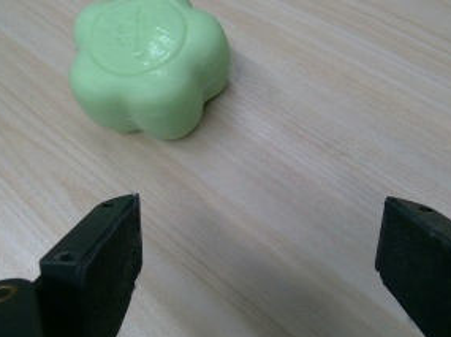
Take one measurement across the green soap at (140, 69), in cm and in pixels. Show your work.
Real span ≈ 6.1 cm
Opposite edges: (72, 69), (228, 69)
Span in the image = 228 − 72 = 156 px
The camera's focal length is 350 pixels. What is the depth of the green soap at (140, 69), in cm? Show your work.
Depth = focal length × real span / span in the image = 350 × 6.1 / 156 = 13.7 cm
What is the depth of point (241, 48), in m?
0.169
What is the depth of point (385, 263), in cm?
9.0
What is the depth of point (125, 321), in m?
0.134
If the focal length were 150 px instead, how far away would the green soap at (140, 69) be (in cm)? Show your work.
Depth = focal length × real span / span in the image = 150 × 6.1 / 156 = 5.9 cm
